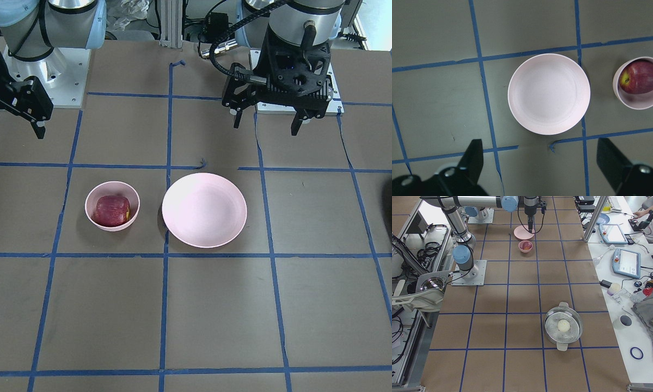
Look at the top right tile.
For alignment with the plate located at (549, 93), would you move the gripper left or right?
A: right
B: left
=> A
Range to the plate located at (549, 93)?
A: 13.8 centimetres
B: 25.7 centimetres
C: 47.9 centimetres
D: 7.4 centimetres
=> C
